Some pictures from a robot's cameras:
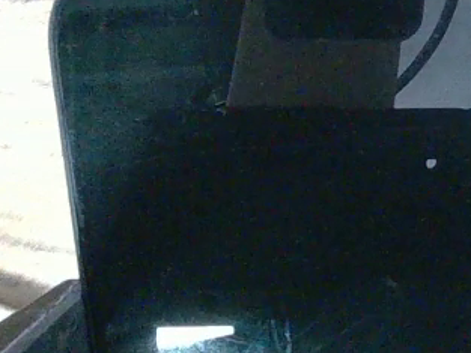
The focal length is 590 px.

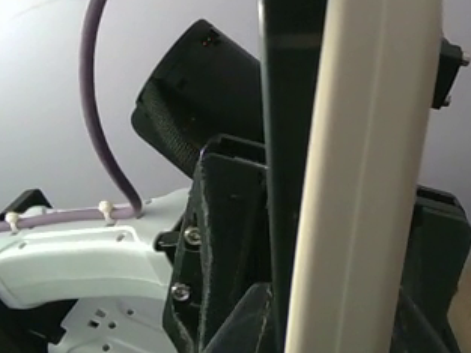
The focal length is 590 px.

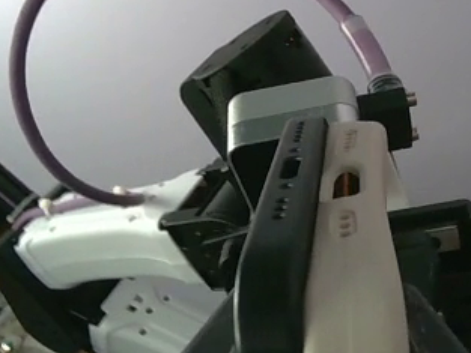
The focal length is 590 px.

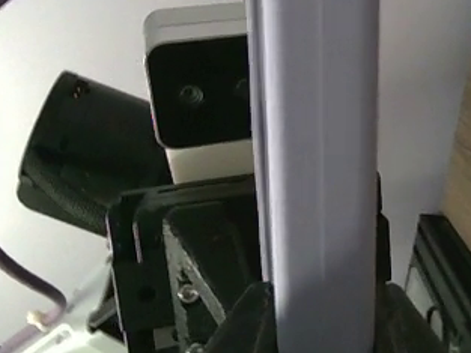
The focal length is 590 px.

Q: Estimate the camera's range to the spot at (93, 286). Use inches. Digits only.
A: 14.6
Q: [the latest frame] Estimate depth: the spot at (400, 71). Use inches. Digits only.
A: 26.5
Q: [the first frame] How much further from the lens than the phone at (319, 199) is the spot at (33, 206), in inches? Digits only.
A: 2.0
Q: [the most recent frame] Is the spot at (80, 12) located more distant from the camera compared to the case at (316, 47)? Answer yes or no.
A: yes
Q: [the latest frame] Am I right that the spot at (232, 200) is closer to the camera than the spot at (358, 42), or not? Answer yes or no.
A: no
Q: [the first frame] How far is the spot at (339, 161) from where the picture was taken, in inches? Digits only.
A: 3.3
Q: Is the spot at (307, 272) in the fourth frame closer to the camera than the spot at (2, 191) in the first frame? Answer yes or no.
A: yes
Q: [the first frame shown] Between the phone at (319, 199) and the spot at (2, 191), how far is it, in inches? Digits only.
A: 3.2
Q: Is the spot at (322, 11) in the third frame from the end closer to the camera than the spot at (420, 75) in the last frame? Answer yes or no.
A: yes
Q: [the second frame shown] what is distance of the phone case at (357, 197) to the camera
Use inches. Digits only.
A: 2.5
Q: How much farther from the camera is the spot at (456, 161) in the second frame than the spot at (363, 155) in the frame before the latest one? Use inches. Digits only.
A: 23.6
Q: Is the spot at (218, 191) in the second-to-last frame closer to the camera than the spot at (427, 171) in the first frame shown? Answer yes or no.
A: no
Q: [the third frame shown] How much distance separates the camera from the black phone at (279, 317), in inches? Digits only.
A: 3.0
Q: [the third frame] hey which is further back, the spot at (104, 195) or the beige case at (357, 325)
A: spot at (104, 195)
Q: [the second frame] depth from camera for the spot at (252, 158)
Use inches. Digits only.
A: 8.3
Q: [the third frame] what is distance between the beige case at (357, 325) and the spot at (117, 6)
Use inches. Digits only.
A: 27.6
